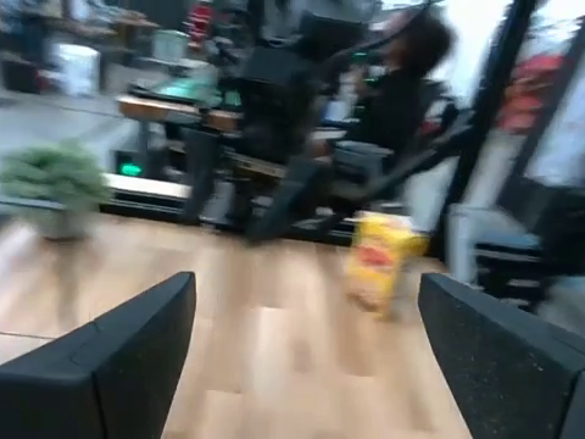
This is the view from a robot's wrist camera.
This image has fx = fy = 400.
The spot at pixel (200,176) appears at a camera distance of 321 millimeters.
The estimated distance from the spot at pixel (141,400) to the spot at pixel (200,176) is 262 millimeters.
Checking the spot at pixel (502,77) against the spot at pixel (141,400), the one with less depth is the spot at pixel (141,400).
